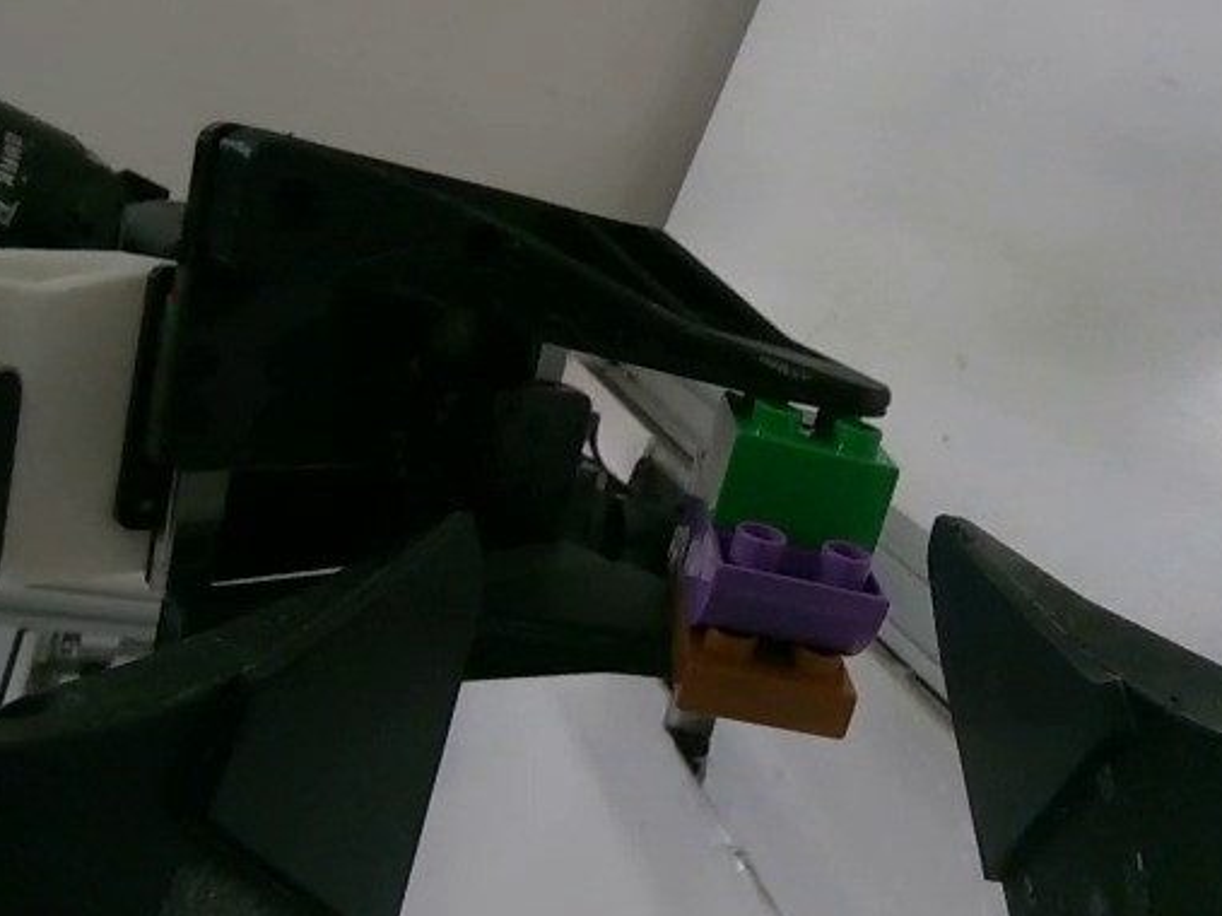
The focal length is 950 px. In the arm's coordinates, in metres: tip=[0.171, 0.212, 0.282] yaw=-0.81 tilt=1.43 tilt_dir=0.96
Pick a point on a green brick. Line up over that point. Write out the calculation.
Green brick: at (823, 485)
Going straight down, the gripper lands at: (841, 566)
Offset right in the image ~ 0.000 m
Offset up in the image ~ 0.013 m
Image right, in the arm's axes = (cos(yaw), sin(yaw)) = (cos(-0.81), sin(-0.81)) = (0.689, -0.724)
Image up, in the arm's axes = (-sin(yaw), cos(yaw)) = (0.724, 0.689)
Move = offset right * image right + offset up * image up = 0.000 * (0.689, -0.724) + 0.013 * (0.724, 0.689) = (0.009, 0.009) m
Goal = tip + move = (0.171, 0.212) + (0.009, 0.009) = (0.180, 0.221) m
Distance to move = sqrt(0.009**2 + 0.009**2) = 0.013 m
Already lined up (within 0.02 m)? 0.013 < 0.02, so yes
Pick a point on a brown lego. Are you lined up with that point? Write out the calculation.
Brown lego: at (736, 678)
Going straight down, the gripper lands at: (841, 566)
Offset right in the image ~ -0.019 m
Offset up in the image ~ -0.017 m
Image right, in the arm's axes = (cos(yaw), sin(yaw)) = (cos(-0.81), sin(-0.81)) = (0.689, -0.724)
Image up, in the arm's axes = (-sin(yaw), cos(yaw)) = (0.724, 0.689)
Move = offset right * image right + offset up * image up = -0.019 * (0.689, -0.724) + (-0.017) * (0.724, 0.689) = (-0.025, 0.002) m
Goal = tip + move = (0.171, 0.212) + (-0.025, 0.002) = (0.146, 0.214) m
Distance to move = sqrt((-0.025)**2 + 0.002**2) = 0.025 m
Lined up (within 0.02 m)? 0.025 >= 0.02, so no
